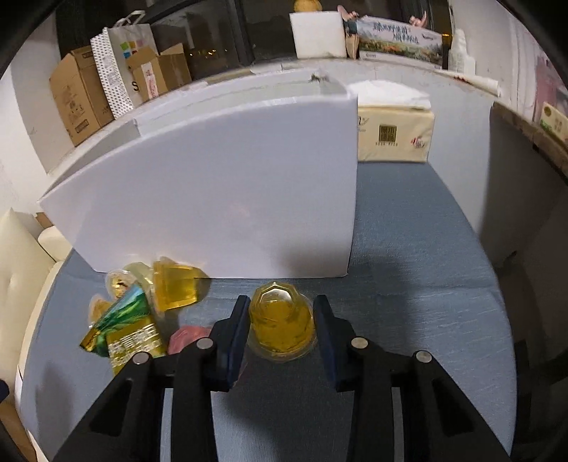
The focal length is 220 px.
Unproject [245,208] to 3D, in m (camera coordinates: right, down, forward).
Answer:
(-0.017, -0.019, 0.108)

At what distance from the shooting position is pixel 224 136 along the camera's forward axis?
0.078 m

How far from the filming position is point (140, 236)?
13.3 cm

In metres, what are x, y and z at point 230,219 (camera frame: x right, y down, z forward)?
(-0.027, -0.014, 0.115)

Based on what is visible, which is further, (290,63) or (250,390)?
(290,63)

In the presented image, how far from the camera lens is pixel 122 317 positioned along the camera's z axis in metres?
0.114

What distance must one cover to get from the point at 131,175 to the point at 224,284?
0.345 feet

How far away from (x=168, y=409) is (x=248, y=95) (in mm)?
325

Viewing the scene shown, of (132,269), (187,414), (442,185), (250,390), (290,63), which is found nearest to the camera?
(187,414)

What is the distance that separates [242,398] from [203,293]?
8.6cm

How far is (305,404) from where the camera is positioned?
101mm

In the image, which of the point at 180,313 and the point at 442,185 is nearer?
the point at 180,313

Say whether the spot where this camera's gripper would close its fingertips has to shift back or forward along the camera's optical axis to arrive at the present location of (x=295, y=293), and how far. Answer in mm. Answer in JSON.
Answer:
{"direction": "back", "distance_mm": 23}

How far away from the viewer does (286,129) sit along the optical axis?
74 millimetres

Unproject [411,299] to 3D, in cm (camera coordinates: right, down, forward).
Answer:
(9.3, 3.8, 13.1)

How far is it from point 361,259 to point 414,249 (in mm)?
50

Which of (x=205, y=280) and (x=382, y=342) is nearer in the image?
(x=382, y=342)

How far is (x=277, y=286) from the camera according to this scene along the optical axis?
4.28 inches

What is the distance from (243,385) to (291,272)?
0.083 metres

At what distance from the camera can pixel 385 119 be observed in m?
0.199

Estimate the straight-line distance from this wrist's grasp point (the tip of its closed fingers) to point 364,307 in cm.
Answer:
5.6

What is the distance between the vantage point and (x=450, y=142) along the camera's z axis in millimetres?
324

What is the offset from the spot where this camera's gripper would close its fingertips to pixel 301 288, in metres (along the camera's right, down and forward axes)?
(0.015, -0.006, 0.023)

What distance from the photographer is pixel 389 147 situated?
0.747ft

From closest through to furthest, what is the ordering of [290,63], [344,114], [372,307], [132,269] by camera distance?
1. [344,114]
2. [372,307]
3. [132,269]
4. [290,63]

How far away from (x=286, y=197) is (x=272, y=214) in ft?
0.044

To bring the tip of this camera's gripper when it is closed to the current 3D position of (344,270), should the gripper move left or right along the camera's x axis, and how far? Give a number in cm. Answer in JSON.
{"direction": "right", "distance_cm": 4.4}
